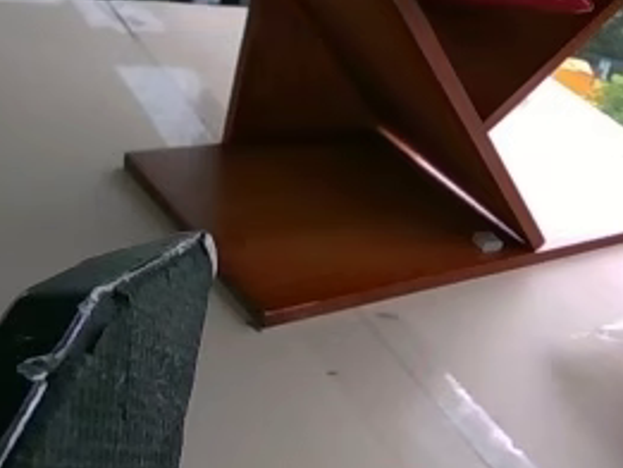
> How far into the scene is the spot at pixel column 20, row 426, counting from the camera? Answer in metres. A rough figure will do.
0.07
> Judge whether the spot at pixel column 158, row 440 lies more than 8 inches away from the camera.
No
